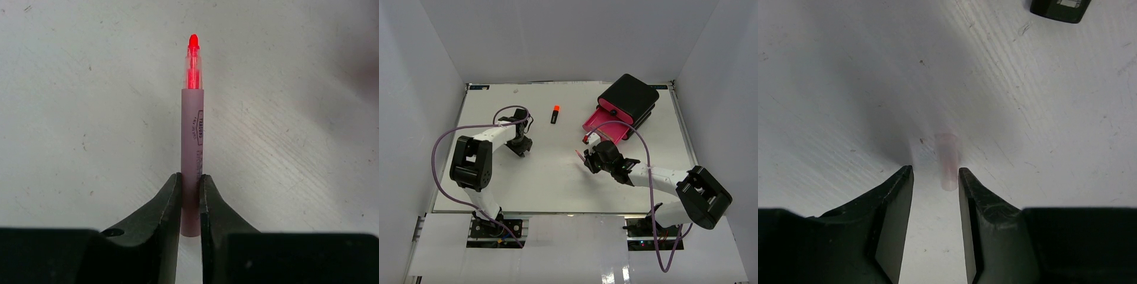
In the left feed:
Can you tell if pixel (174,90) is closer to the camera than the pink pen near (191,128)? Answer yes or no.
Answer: no
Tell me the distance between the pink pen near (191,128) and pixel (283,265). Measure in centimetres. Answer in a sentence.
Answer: Measured in 3D, the distance from the pink pen near (191,128) to pixel (283,265) is 10.7 centimetres.
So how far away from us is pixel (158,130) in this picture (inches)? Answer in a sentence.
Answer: Measured from the camera, pixel (158,130) is 7.8 inches away.
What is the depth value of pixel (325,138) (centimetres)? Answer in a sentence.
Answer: In this image, the depth of pixel (325,138) is roughly 18.4 centimetres.
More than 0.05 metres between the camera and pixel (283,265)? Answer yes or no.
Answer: no
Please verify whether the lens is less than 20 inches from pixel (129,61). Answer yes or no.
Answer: yes
